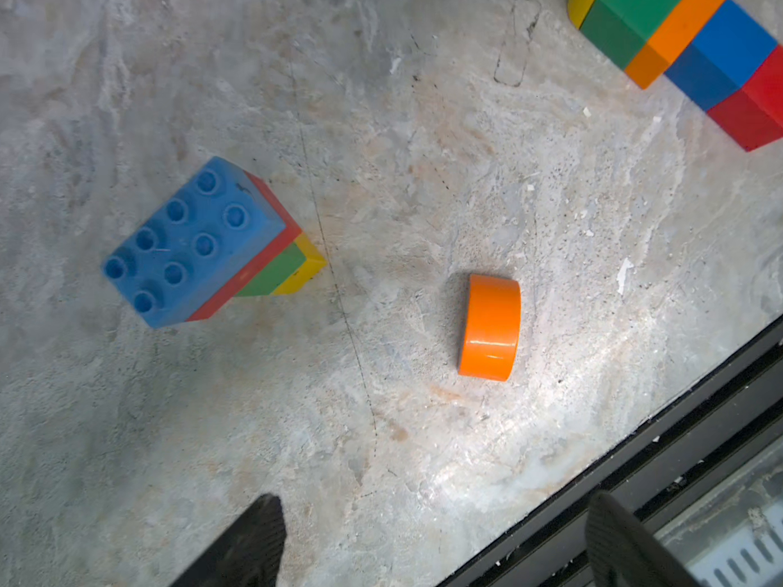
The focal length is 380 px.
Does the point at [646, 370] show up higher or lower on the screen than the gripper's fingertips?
higher
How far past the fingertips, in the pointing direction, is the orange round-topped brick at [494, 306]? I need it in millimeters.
roughly 137 mm
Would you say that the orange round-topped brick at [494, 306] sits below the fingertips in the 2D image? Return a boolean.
false
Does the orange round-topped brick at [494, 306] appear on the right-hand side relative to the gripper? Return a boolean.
true
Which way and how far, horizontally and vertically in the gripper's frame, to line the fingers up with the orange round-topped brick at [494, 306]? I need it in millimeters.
right by 37 mm; down by 21 mm
